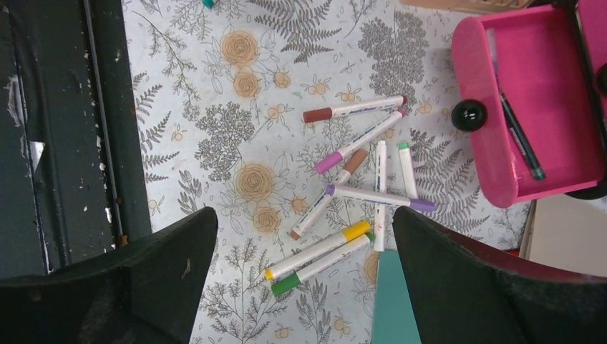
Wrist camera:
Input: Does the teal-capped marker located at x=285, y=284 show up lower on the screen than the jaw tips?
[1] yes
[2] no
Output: [1]
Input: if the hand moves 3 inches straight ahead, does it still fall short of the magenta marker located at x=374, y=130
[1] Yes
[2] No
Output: [1]
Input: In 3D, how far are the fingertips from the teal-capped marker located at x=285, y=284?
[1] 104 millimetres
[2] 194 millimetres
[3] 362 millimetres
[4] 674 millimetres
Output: [2]
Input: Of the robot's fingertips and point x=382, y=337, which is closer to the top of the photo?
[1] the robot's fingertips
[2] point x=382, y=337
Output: [1]
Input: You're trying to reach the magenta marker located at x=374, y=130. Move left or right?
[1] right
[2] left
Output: [1]
